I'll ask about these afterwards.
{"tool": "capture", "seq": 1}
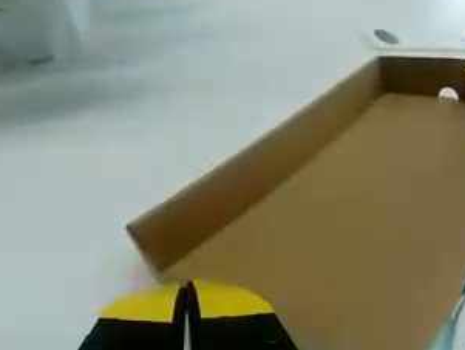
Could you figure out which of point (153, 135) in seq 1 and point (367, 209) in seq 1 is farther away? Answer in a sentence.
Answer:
It would be point (153, 135) in seq 1.
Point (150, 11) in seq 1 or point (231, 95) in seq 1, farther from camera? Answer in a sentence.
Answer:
Point (150, 11) in seq 1 is the farther one.
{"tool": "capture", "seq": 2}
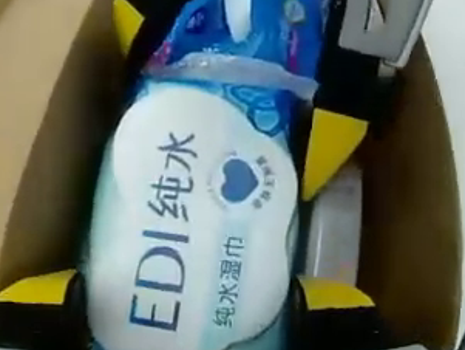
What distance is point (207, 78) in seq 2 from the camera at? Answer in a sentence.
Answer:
I'd estimate 15.2 cm.
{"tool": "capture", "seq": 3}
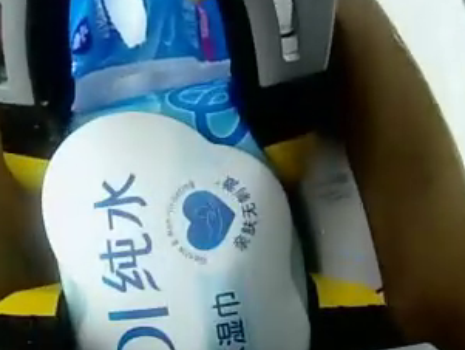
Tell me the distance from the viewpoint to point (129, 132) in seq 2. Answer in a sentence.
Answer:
I'd estimate 12.3 cm.
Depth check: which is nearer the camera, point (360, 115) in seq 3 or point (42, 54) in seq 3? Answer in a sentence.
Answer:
Point (42, 54) in seq 3 is the nearer one.
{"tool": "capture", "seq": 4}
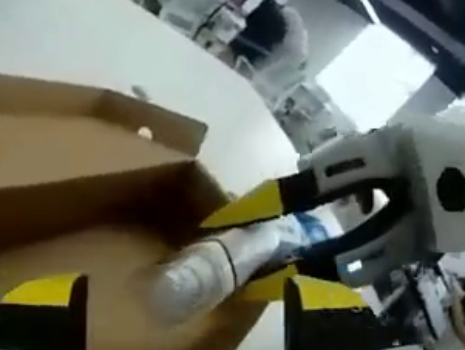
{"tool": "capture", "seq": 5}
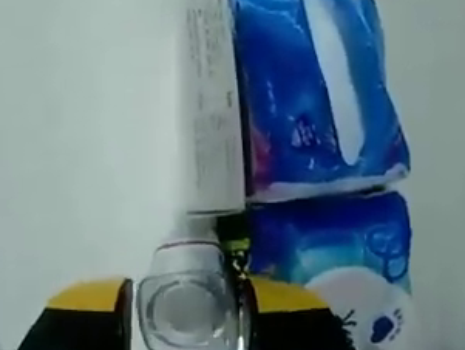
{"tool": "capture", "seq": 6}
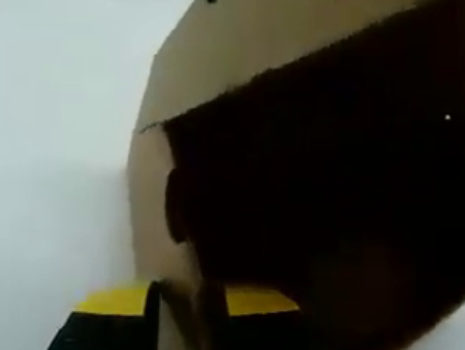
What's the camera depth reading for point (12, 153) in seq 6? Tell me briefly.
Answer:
Depth: 17.7 cm.
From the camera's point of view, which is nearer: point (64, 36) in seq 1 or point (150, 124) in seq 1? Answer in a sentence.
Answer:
Point (150, 124) in seq 1 is in front.
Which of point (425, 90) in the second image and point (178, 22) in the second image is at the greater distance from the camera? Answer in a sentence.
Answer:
It's point (178, 22) in the second image.
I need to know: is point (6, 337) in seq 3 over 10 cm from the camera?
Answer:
No.
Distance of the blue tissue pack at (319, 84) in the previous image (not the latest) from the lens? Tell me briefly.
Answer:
Roughly 15.1 cm.
